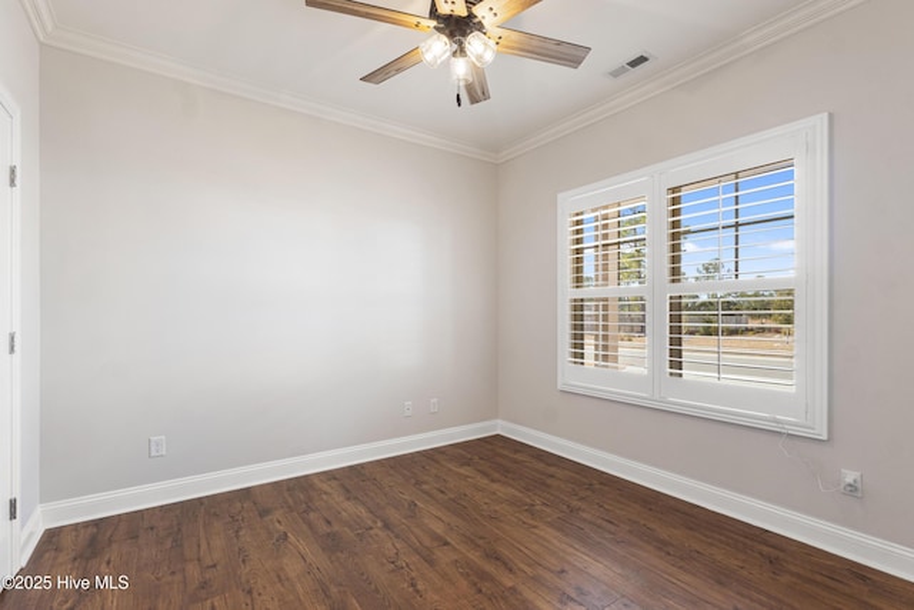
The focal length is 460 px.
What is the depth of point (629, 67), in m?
3.000
